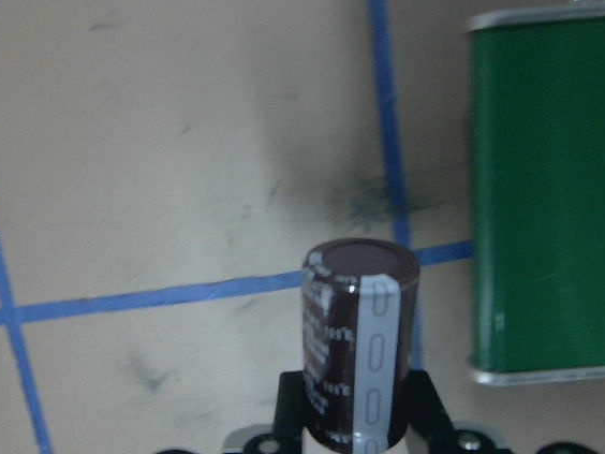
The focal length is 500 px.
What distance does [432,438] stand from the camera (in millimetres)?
119

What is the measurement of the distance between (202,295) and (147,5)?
15.8 cm

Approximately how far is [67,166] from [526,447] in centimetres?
31.2

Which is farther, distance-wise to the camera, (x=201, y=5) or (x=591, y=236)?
(x=201, y=5)

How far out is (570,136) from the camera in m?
0.215

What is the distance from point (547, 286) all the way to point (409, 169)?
3.56 inches

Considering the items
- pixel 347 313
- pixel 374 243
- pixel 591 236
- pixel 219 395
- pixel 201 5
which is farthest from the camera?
pixel 219 395

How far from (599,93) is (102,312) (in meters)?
0.279

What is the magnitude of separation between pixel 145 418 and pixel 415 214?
0.661 ft

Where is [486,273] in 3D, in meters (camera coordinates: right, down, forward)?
(0.088, 0.022, 0.236)

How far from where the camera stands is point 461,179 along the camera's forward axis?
266mm

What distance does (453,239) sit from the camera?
27.0 cm

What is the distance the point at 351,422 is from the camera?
0.134 meters

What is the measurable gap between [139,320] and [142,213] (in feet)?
0.207

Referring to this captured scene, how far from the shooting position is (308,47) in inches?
10.33

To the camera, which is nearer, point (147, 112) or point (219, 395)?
point (147, 112)

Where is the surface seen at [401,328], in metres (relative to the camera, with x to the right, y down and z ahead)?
(0.026, 0.026, 0.128)

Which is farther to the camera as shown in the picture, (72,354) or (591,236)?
(72,354)

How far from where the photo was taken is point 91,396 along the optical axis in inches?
11.89

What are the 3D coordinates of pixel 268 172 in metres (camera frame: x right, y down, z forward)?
(-0.019, -0.031, 0.277)

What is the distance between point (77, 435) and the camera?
0.308 meters

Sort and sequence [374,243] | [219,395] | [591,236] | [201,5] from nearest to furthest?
[374,243], [591,236], [201,5], [219,395]

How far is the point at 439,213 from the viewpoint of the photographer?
269mm
